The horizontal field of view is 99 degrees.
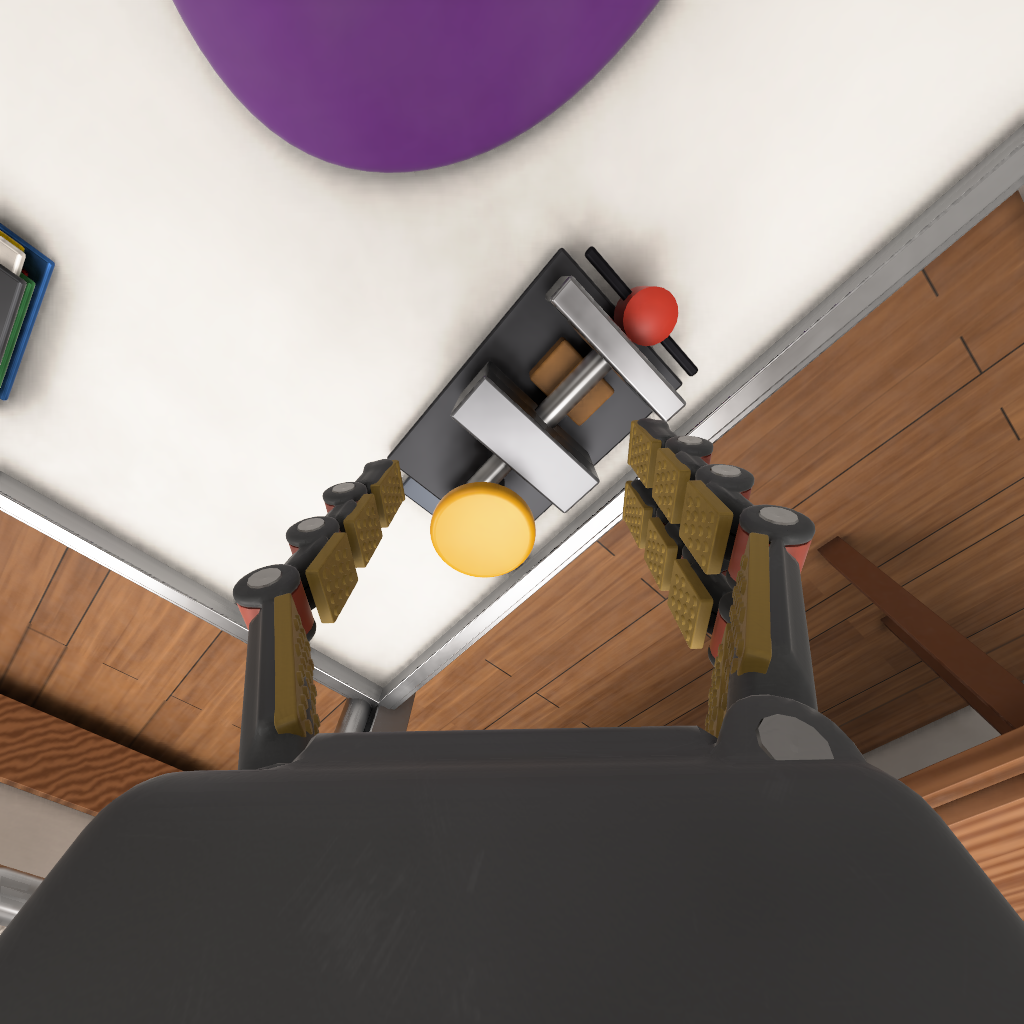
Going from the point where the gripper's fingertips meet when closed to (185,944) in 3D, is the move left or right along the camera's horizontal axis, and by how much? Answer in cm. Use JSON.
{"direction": "left", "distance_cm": 2.7}

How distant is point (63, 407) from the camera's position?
11.59 inches

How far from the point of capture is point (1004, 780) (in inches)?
29.93

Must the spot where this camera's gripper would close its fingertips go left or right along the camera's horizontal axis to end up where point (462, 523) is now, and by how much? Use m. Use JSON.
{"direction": "left", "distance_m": 0.028}

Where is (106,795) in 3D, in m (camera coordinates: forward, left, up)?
(1.607, 1.512, -1.057)

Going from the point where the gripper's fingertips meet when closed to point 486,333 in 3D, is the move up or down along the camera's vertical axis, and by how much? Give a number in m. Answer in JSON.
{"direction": "up", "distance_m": 0.103}

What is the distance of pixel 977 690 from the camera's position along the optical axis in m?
0.882

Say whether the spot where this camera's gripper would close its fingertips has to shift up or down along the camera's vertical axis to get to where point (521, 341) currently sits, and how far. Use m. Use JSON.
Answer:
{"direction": "up", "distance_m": 0.094}

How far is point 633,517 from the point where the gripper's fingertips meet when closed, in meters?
0.050

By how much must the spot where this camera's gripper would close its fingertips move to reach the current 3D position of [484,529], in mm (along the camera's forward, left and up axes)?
(70, 16, -18)

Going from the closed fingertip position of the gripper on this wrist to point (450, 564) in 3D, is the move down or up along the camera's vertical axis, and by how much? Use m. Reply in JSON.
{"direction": "down", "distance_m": 0.039}

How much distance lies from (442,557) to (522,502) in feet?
0.188

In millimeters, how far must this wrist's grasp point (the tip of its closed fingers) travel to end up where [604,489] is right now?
165

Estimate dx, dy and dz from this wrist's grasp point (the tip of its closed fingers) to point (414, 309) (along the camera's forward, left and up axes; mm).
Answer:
(94, 60, 115)

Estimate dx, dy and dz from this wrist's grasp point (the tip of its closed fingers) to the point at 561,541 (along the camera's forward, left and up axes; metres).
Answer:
(0.154, -0.037, -0.031)

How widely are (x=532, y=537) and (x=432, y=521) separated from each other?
5.6 centimetres

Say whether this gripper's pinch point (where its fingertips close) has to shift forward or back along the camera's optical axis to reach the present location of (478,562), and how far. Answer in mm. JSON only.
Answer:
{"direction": "forward", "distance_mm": 81}

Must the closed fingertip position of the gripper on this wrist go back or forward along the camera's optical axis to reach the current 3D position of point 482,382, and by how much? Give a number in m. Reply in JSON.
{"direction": "forward", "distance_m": 0.056}

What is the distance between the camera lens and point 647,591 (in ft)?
4.711

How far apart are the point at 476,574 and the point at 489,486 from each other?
5.6 cm
